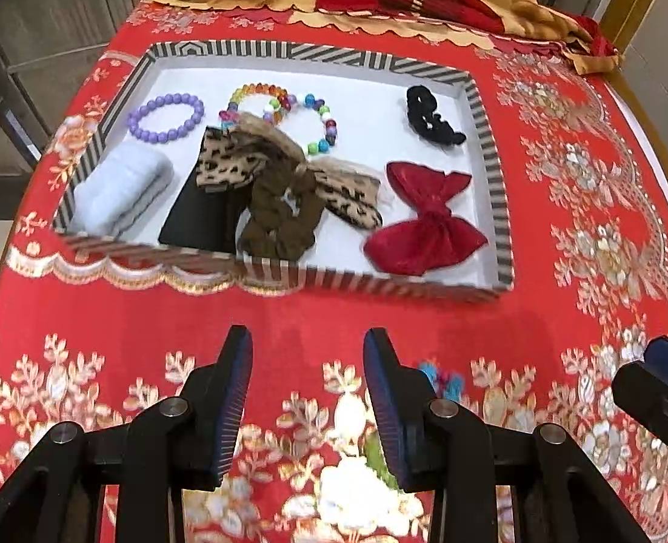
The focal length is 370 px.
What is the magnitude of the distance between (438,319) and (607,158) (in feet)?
1.091

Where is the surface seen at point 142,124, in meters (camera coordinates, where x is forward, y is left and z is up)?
(0.298, 0.179, 0.137)

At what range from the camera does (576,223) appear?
309mm

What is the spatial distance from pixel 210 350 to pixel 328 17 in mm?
408

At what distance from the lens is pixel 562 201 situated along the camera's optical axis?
318 millimetres

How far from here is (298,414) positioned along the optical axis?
223 mm

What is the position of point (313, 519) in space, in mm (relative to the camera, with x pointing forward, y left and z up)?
(197, 10, -155)

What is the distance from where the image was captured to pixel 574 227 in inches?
12.10

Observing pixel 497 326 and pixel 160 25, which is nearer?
pixel 497 326

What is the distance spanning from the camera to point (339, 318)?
251 mm

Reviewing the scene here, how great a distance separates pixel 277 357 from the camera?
23.6 cm

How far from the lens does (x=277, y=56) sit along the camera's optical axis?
321mm

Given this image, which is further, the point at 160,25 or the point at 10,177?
the point at 10,177

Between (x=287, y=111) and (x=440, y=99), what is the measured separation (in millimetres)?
159

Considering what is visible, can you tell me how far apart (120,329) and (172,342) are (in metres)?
0.041

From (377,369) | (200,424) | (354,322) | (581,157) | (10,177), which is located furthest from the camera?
(10,177)

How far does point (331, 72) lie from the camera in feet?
1.100

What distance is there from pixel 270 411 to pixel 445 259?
15.2cm

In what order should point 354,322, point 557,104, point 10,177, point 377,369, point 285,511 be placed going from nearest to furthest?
point 377,369 < point 285,511 < point 354,322 < point 557,104 < point 10,177

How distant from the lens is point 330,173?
0.261 meters

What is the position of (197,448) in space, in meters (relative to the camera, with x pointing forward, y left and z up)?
(0.071, 0.029, -0.039)

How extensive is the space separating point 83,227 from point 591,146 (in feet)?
1.733

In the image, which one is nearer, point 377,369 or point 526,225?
point 377,369
